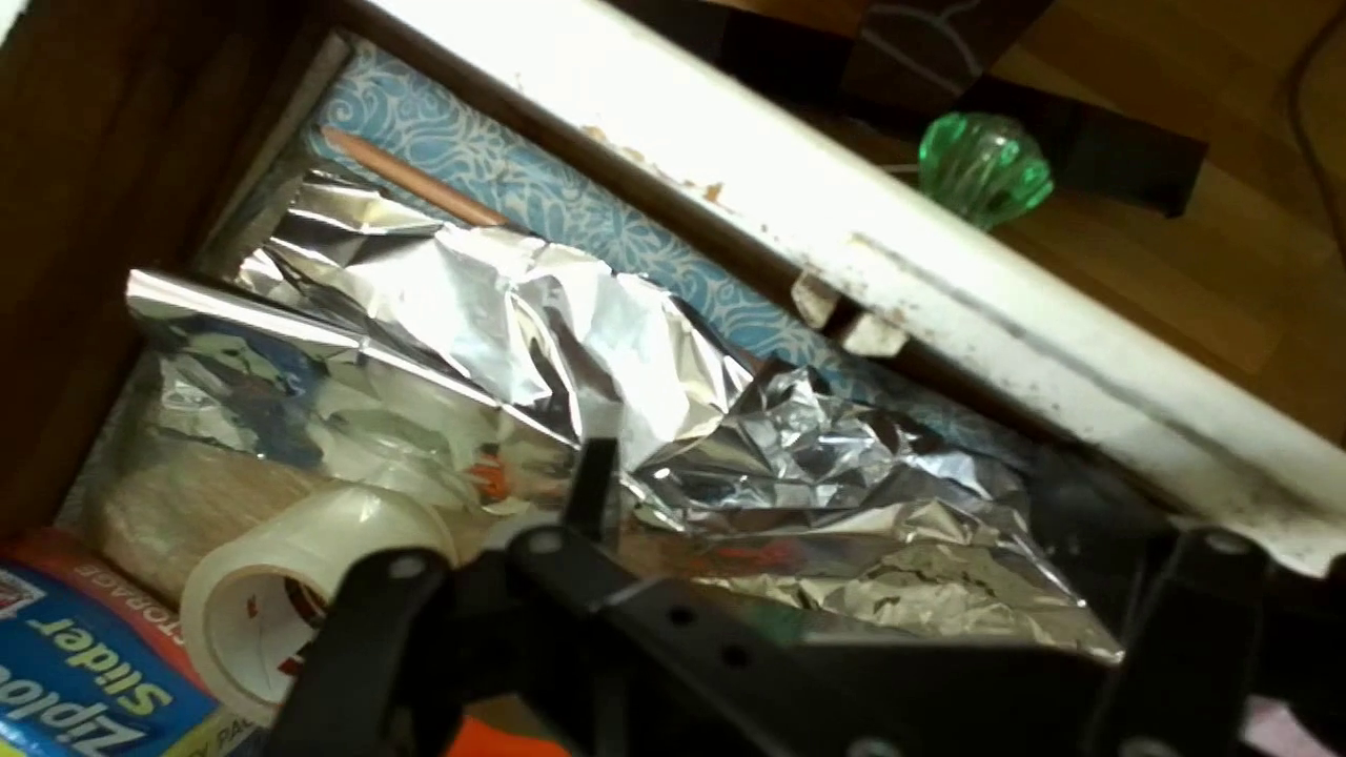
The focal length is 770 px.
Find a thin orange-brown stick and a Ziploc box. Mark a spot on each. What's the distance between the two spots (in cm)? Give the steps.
Thin orange-brown stick: at (415, 179), depth ≈ 23.6 cm
Ziploc box: at (96, 663), depth ≈ 22.5 cm
Gap in the image plane ≈ 17.0 cm
Depth gap = 23.6 - 22.5 = 1.1 cm
Straight-line distance = sqrt(gap in the image plane^2 + depth gap^2) = sqrt(17.0^2 + 1.1^2) = 17.0 cm
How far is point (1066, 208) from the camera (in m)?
0.865
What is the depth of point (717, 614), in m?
0.093
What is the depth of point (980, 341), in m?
0.149
